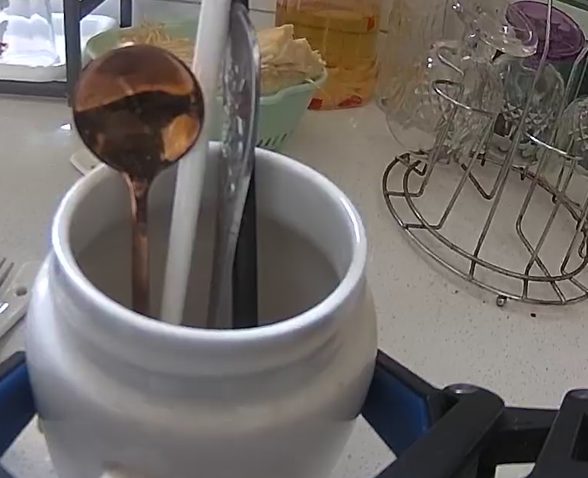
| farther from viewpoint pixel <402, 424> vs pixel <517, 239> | Pixel <517, 239>. |
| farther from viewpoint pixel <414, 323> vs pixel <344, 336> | Pixel <414, 323>. |
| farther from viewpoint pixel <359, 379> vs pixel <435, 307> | Pixel <435, 307>. |
